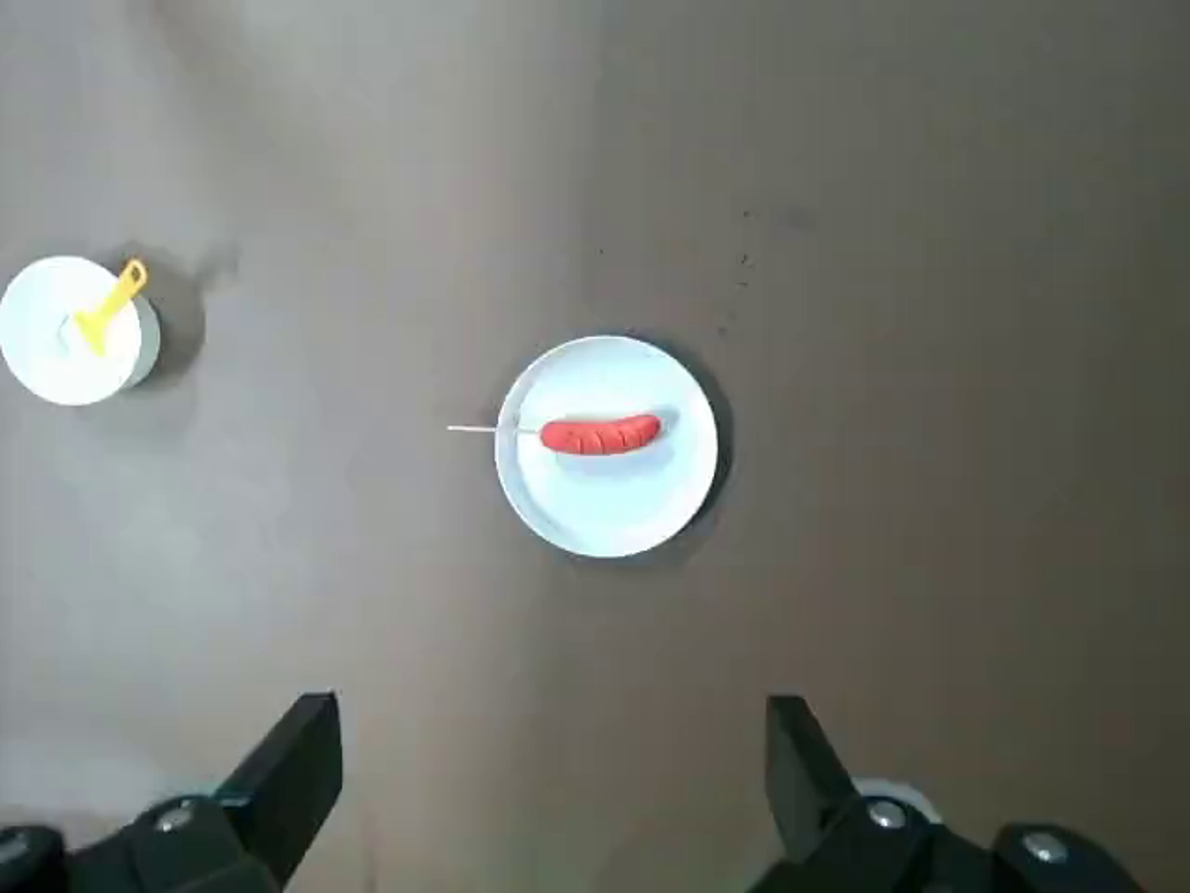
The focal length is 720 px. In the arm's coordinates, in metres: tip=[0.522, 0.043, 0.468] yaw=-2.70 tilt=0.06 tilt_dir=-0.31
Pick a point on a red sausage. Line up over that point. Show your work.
Red sausage: pixel (581, 438)
Where the gripper would land: (612, 472)
Gap right in the picture ~ -0.025 m
Gap up in the picture ~ 0.032 m
Picture right, in the arm's axes = (cos(yaw), sin(yaw)) = (cos(-2.70), sin(-2.70)) = (-0.904, -0.427)
Picture up, in the arm's axes = (-sin(yaw), cos(yaw)) = (0.427, -0.904)
Move = gap right * picture right + gap up * picture up = -0.025 * (-0.904, -0.427) + 0.032 * (0.427, -0.904) = (0.036, -0.018) m
New position = tip + move = (0.522, 0.043) + (0.036, -0.018) = (0.558, 0.025) m
Distance to move = sqrt(0.036**2 + (-0.018)**2) = 0.040 m
Lined up before the move (within 0.02 m)? 0.040 >= 0.02, so no
